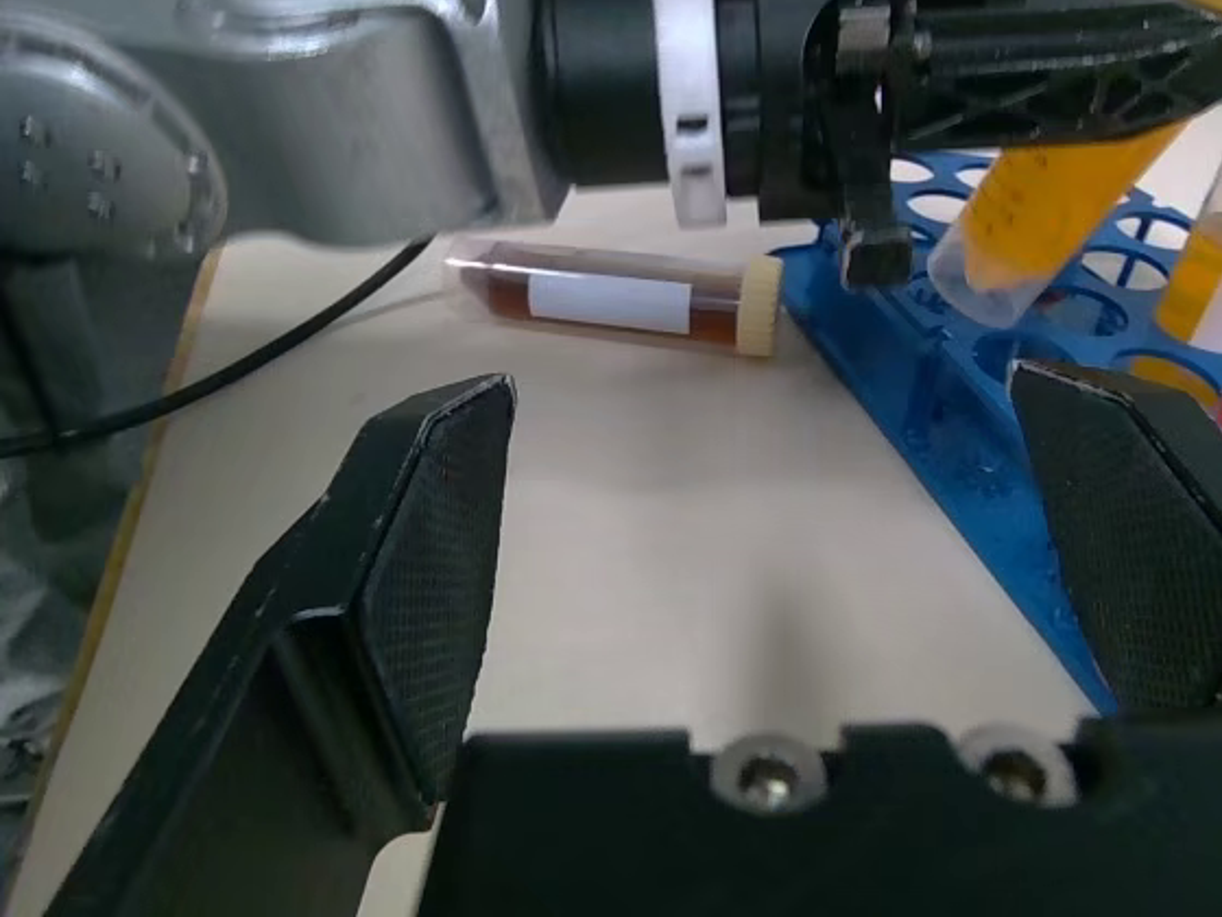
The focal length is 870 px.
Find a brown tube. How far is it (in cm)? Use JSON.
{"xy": [605, 291], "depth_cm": 27.4}
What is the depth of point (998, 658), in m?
0.20
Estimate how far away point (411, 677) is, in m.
0.07
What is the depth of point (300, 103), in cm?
14.7
